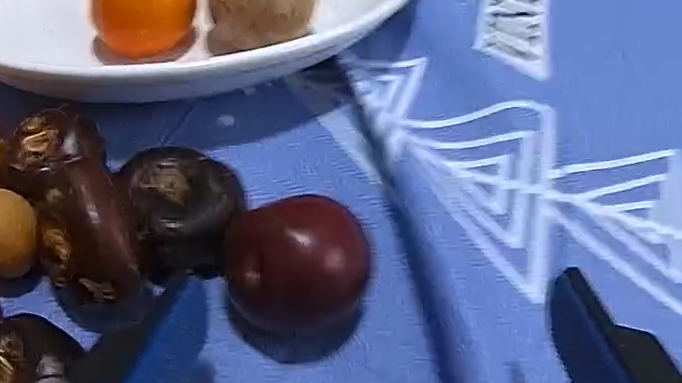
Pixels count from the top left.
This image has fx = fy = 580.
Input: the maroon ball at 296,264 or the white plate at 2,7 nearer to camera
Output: the maroon ball
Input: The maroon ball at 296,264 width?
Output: 3.7 centimetres
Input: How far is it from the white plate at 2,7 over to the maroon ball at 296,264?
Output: 21.9 centimetres
